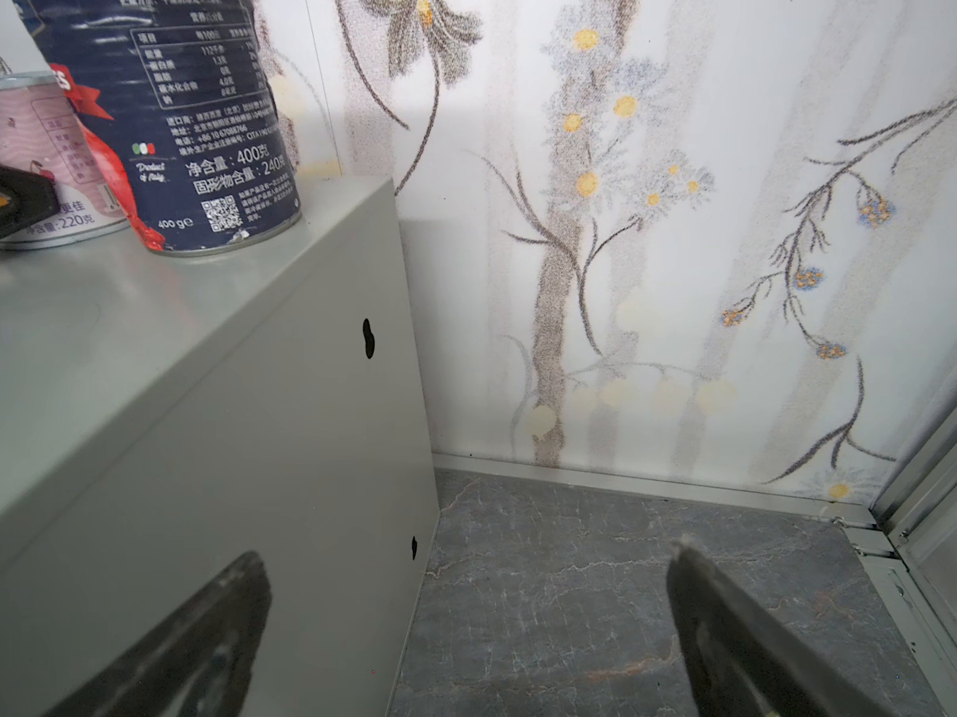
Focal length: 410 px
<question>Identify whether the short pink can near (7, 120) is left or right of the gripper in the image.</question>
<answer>Left</answer>
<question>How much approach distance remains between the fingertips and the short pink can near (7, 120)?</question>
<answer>119 mm</answer>
